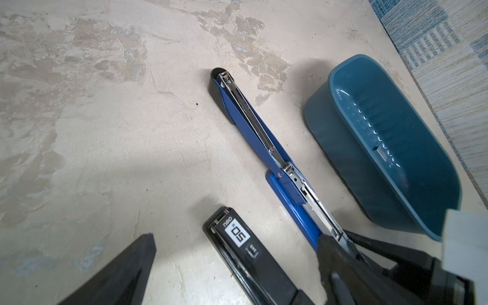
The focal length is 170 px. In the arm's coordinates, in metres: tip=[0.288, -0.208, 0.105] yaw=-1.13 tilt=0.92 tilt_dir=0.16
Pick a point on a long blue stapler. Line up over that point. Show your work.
Long blue stapler: pixel (314, 219)
Going straight down, the gripper lands at: (202, 236)
Gap right in the image ≈ 0.128 m
Gap up in the image ≈ 0.015 m
Image right, in the arm's axes = (cos(yaw), sin(yaw)) = (cos(-1.13), sin(-1.13)) = (0.427, -0.904)
Image up, in the arm's axes = (-sin(yaw), cos(yaw)) = (0.904, 0.427)
Move = gap right × image right + gap up × image up = 0.128 × (0.427, -0.904) + 0.015 × (0.904, 0.427) = (0.068, -0.109) m
New position = tip + move = (0.288, -0.208) + (0.068, -0.109) = (0.356, -0.317) m
Distance to move = √(0.068² + (-0.109)²) = 0.128 m
Lined up before the move (within 0.02 m)? 0.128 ≥ 0.02, so no
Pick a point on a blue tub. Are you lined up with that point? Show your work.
Blue tub: pixel (389, 158)
Going straight down, the gripper lands at: (202, 236)
Gap right in the image ≈ 0.338 m
Gap up in the image ≈ 0.114 m
Image right, in the arm's axes = (cos(yaw), sin(yaw)) = (cos(-1.13), sin(-1.13)) = (0.427, -0.904)
Image up, in the arm's axes = (-sin(yaw), cos(yaw)) = (0.904, 0.427)
Move = gap right × image right + gap up × image up = 0.338 × (0.427, -0.904) + 0.114 × (0.904, 0.427) = (0.247, -0.257) m
New position = tip + move = (0.288, -0.208) + (0.247, -0.257) = (0.535, -0.465) m
Distance to move = √(0.247² + (-0.257)²) = 0.356 m
Lined up (within 0.02 m)? 0.356 ≥ 0.02, so no
